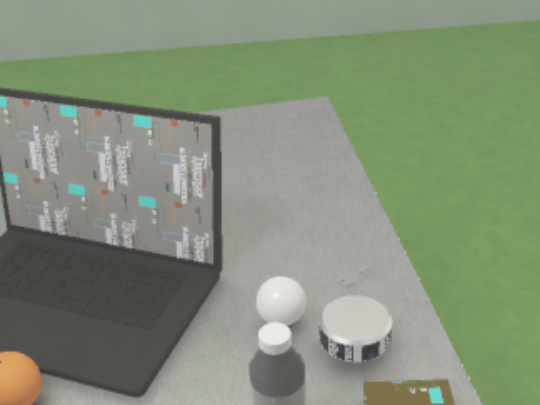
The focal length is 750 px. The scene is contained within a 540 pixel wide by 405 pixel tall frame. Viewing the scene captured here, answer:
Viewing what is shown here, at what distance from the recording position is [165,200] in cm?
98.0

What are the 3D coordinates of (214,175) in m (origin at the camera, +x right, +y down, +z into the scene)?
(-0.069, -0.032, 0.941)

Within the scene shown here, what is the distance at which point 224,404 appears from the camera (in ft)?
2.67

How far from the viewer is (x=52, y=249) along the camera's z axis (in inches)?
41.37

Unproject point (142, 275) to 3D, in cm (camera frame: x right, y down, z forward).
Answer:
(-16.8, 9.7, 99.0)

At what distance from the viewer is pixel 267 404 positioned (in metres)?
0.71

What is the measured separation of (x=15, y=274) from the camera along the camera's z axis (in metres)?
1.01

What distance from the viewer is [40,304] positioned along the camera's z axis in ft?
3.13

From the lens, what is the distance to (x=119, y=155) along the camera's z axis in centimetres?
98.1

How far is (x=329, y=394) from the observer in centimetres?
81.9

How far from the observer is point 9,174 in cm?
105.8

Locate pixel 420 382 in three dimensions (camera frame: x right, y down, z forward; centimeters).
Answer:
(16.1, 19.2, 79.1)
